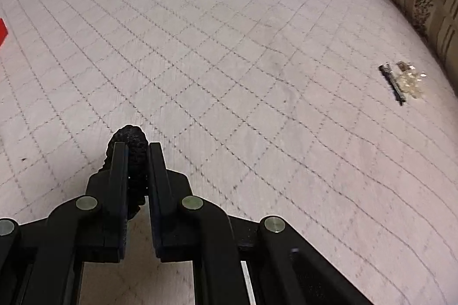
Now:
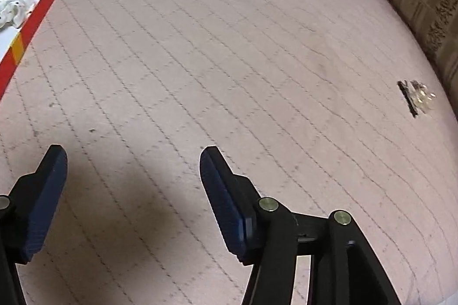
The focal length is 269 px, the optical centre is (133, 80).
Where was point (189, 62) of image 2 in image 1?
[122, 81]
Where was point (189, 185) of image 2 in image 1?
hidden
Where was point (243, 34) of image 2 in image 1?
[186, 43]
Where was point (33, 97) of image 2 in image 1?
out of view
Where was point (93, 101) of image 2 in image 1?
[27, 130]
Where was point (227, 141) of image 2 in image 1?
hidden
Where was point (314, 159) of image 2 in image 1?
[260, 176]
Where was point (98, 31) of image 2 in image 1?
[40, 61]
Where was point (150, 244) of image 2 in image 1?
hidden
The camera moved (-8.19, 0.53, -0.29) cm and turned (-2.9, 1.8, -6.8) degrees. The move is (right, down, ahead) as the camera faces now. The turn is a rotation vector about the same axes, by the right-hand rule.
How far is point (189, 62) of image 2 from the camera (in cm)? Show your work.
Match in image 1: (122, 81)
Lens distortion: small
With the camera's turn undone = (122, 81) rotated by (2.9, -1.8, 6.8) degrees = (114, 66)
Parallax in x = 114 − 189 = -75 px
Pixels from centre = 114 − 133 = -19 px
Depth = (focal length × move right − pixels from centre × move ahead) ÷ parallax = (269 × (-8.19) − (-19) × (-0.29)) ÷ (-75) = (-2203.11 − 5.51) ÷ (-75) = -2208.62 ÷ (-75) = 29.4 cm
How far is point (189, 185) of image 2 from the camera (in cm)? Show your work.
Match in image 1: hidden, so can't triangulate
Estimated depth ≈ 19.9 cm
